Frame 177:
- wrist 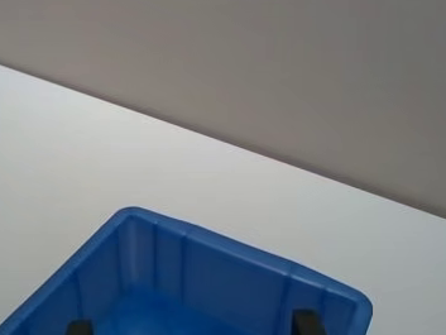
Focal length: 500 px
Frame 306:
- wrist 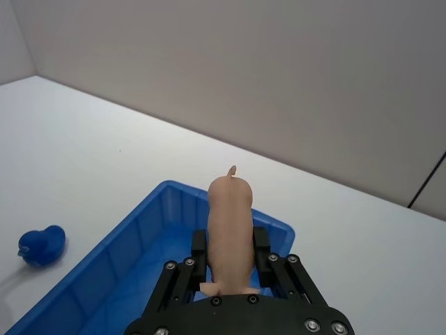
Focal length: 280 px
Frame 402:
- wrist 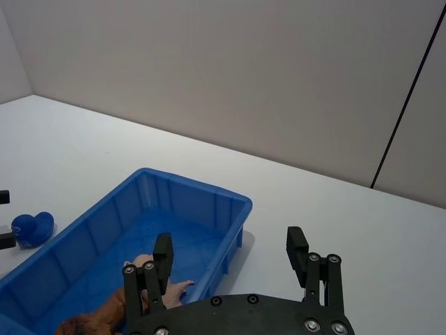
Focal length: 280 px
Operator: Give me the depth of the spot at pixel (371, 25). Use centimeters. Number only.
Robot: 38
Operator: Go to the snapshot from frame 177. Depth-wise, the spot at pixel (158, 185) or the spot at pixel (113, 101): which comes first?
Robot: spot at pixel (158, 185)
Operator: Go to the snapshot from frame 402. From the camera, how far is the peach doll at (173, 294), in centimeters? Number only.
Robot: 28
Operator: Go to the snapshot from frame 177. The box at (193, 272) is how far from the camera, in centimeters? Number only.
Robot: 34
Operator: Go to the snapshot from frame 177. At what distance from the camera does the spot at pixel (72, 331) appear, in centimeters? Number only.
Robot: 16
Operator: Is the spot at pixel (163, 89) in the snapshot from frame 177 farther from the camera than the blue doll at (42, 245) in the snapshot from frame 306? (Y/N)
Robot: Y.
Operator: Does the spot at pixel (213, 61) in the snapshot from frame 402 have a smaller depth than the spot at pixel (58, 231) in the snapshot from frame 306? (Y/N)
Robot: N.
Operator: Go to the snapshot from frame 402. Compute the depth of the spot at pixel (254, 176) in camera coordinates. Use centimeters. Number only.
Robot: 51
